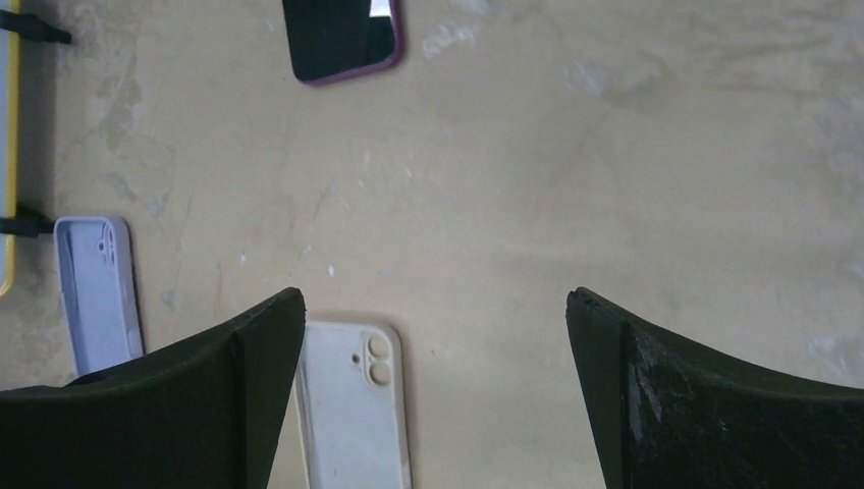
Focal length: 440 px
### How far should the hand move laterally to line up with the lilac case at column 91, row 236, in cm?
27.7 centimeters left

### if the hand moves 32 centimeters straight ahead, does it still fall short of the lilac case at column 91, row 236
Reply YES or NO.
NO

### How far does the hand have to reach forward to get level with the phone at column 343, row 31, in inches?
6.7 inches

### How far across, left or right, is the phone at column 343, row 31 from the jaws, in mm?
53 millimeters left

